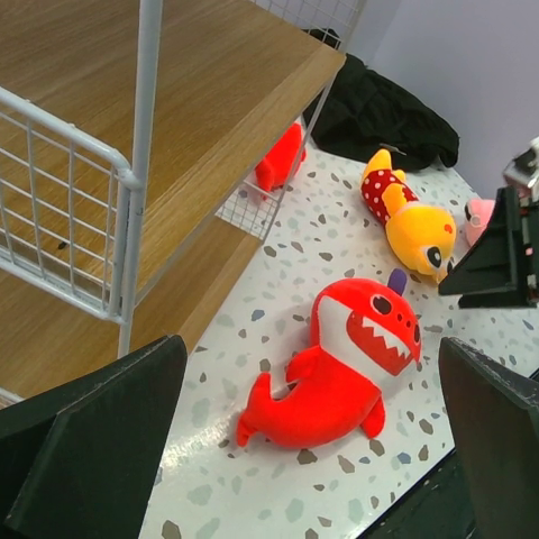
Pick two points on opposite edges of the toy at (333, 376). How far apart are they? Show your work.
True size ≈ 17.8 cm
Opposite edges: (297, 447), (381, 284)
Size in pixels = √((381 - 297)² + (447 - 284)²) = 183 px
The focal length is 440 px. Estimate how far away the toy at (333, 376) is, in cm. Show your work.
Depth = focal length × true size / size in pixels = 440 × 17.8 / 183 = 42.8 cm
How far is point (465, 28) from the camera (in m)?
0.847
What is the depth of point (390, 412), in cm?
47.5
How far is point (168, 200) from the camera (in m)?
0.198
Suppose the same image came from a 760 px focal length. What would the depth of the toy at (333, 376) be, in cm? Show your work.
Depth = focal length × true size / size in pixels = 760 × 17.8 / 183 = 73.9 cm
